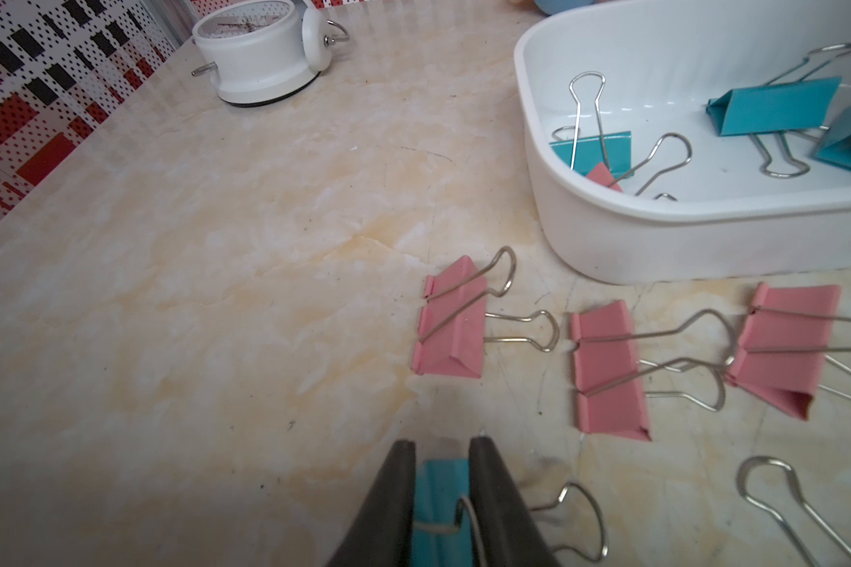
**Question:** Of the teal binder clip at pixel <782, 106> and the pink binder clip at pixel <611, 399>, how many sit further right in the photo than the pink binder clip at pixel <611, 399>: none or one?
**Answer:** one

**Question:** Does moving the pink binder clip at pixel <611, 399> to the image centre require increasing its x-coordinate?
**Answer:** no

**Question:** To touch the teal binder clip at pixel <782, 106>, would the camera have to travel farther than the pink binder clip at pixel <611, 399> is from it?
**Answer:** yes

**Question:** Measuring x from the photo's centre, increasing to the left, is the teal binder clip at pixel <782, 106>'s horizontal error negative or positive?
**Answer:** negative

